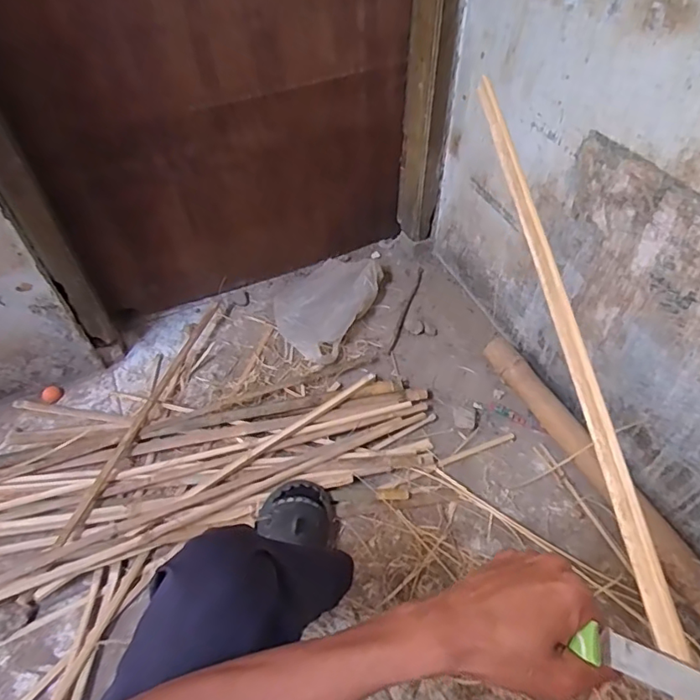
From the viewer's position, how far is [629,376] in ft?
3.212

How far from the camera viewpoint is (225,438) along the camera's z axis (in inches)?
45.56

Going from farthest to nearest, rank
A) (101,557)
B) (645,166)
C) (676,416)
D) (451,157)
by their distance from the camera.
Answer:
(451,157) > (101,557) > (676,416) > (645,166)

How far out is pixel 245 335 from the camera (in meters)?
1.377

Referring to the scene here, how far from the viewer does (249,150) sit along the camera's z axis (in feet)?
3.900

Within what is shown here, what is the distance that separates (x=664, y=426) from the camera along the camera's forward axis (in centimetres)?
94.2

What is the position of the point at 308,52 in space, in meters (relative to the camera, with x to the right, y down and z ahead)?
(-0.087, -0.631, 1.092)

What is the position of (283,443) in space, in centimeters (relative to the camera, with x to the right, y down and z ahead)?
(-13.8, 19.5, 112.9)

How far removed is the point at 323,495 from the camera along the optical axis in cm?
105.0

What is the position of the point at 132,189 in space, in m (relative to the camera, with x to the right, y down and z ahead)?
(-0.463, -0.347, 1.130)

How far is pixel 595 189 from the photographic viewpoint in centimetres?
89.2

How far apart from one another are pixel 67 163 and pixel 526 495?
111.5 centimetres

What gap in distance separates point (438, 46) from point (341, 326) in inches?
25.80

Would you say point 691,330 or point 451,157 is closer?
point 691,330

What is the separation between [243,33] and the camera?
3.280 feet

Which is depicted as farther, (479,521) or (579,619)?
(479,521)

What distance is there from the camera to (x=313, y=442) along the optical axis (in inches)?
44.57

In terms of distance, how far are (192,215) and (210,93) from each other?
0.307m

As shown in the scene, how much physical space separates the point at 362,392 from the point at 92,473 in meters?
0.600

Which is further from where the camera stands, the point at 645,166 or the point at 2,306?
the point at 2,306

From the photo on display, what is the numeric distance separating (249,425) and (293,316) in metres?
0.298

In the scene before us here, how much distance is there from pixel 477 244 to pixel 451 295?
0.182 meters

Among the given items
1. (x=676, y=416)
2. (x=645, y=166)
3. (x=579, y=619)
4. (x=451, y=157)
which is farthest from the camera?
(x=451, y=157)
